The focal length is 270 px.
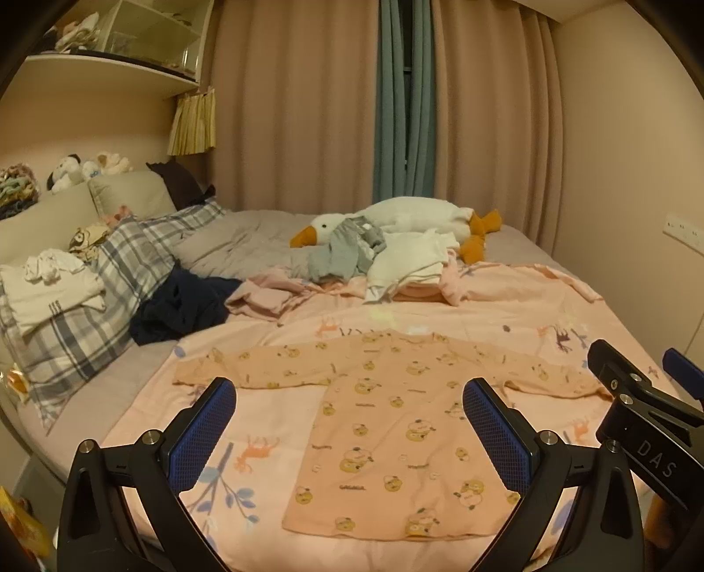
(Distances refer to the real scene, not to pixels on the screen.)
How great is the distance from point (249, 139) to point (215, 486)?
1681 mm

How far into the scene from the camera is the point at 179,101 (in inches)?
43.12

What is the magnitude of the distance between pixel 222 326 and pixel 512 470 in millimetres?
696

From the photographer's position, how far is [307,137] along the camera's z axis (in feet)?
4.426

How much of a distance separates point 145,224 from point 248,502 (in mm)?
1045

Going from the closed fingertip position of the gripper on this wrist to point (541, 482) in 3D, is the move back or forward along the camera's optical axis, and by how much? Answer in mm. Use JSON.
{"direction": "back", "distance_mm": 84}

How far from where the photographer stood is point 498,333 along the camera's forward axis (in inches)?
25.09

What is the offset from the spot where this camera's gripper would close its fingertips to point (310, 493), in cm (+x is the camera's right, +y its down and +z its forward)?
(-5.4, 22.4, 16.8)

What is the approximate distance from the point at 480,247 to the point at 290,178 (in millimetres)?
1125

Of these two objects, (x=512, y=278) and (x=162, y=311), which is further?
(x=512, y=278)

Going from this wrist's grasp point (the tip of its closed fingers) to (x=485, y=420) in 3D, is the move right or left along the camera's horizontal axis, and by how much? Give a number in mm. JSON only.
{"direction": "right", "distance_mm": 52}

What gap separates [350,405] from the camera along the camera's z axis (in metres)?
0.453

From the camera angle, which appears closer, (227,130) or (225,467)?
(225,467)

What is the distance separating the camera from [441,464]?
333 millimetres

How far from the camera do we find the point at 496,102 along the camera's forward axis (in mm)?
1114

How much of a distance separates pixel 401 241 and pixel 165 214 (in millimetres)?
1063

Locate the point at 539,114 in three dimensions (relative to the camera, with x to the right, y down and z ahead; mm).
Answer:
(1193, -1190, 1092)

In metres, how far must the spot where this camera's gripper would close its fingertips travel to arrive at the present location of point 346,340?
0.503

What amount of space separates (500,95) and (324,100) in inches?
41.51

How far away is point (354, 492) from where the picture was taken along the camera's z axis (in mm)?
302

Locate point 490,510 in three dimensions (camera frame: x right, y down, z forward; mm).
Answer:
(189, 284, 250)

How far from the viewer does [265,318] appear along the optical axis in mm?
688

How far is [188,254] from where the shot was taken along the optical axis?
0.854 metres

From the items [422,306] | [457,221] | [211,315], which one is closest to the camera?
[211,315]

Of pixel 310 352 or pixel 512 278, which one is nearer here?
pixel 310 352

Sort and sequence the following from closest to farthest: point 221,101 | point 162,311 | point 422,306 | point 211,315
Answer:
1. point 162,311
2. point 211,315
3. point 422,306
4. point 221,101

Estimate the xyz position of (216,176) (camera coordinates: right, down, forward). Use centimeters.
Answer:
(-84.7, -79.2, 143.2)
